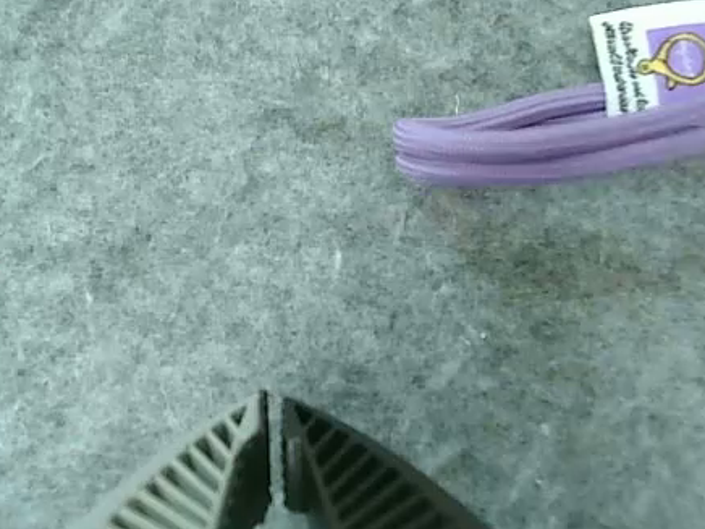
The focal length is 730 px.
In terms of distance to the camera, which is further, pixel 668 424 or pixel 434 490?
pixel 668 424

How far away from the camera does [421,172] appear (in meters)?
0.162

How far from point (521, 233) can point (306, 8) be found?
7.1cm

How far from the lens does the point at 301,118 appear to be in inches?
6.59

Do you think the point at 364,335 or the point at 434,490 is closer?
the point at 434,490

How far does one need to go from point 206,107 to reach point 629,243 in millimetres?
99

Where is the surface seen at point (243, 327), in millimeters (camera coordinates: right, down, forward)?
(-24, 14, 160)

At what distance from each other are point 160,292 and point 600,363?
97 millimetres

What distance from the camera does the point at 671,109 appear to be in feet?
0.540

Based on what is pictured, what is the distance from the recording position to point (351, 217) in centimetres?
16.5

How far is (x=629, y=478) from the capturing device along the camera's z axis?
16.0cm

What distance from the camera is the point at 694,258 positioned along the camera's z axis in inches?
6.61

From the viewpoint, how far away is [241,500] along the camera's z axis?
10.6 cm

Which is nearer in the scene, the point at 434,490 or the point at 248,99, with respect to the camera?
the point at 434,490

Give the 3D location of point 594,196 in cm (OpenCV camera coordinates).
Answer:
(5.4, -1.5, 16.8)

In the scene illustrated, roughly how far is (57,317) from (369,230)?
0.231 feet

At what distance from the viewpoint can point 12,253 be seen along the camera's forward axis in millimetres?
156

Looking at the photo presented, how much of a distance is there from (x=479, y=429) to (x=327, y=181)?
0.209ft

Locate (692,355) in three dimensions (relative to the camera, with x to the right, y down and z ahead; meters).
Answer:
(0.074, 0.020, 0.165)

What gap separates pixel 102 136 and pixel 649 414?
13.4 centimetres

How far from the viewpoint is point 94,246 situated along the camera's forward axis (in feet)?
0.520
